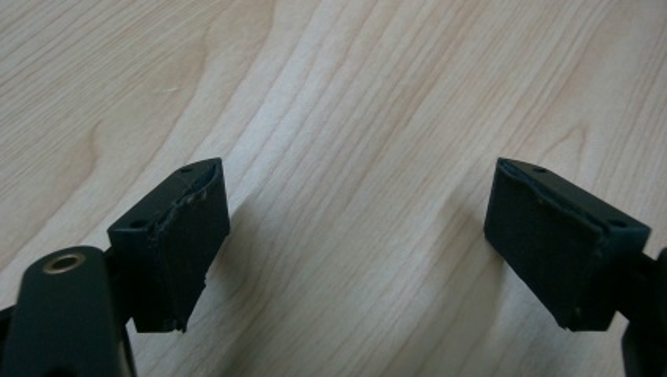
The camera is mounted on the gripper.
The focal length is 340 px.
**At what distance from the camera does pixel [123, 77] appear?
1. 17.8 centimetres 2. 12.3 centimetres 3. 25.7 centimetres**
2

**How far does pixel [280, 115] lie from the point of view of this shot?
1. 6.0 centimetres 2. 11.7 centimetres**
2

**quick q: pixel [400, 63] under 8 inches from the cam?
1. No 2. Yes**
2

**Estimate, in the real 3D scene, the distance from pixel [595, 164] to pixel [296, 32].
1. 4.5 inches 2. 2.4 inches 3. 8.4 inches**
1

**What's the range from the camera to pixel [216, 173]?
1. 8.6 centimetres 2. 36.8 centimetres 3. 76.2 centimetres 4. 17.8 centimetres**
1

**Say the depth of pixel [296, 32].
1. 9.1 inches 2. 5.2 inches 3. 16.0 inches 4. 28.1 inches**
2

